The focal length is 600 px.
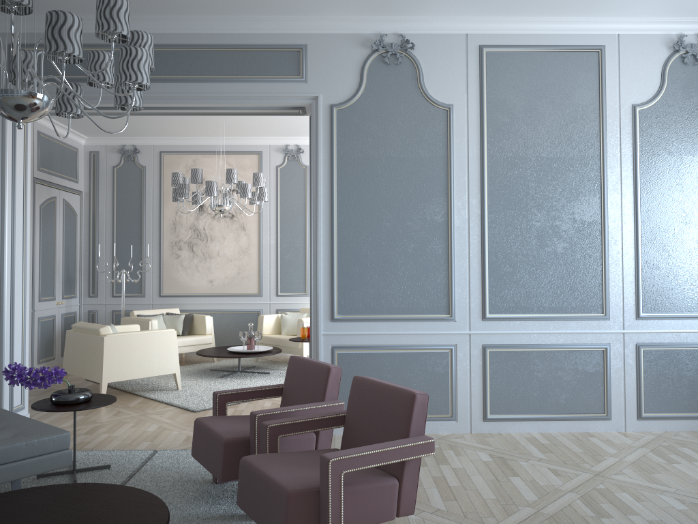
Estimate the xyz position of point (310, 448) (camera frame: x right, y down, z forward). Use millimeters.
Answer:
(-178, 912, 2799)

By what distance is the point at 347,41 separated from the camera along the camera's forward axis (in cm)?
404

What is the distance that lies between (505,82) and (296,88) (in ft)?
4.60

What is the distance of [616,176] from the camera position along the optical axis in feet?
13.3

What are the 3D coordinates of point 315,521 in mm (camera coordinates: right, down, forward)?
(-113, 902, 2020)

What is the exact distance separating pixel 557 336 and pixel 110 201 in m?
5.81

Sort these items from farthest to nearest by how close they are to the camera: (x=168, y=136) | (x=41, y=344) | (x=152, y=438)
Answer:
(x=168, y=136) > (x=41, y=344) > (x=152, y=438)

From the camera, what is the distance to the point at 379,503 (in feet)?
7.07

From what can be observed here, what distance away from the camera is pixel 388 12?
12.9ft

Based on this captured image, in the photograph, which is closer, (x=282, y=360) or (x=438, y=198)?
(x=438, y=198)

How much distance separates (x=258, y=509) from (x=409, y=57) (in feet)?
9.84

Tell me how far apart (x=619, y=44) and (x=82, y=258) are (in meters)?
6.42

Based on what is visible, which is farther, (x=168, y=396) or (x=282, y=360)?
(x=282, y=360)

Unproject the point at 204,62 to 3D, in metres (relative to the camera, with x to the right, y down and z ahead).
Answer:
(-0.96, -1.26, 4.02)

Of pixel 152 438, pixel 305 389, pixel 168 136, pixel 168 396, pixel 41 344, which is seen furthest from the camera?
pixel 168 136

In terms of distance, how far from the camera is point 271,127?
23.2 ft

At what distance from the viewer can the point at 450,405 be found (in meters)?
3.99

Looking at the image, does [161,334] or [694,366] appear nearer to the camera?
[694,366]

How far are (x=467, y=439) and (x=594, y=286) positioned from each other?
4.32 ft

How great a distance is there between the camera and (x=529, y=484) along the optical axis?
3046 mm

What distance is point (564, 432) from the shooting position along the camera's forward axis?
4.00 metres

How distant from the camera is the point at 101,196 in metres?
7.61

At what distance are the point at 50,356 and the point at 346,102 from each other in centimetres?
479
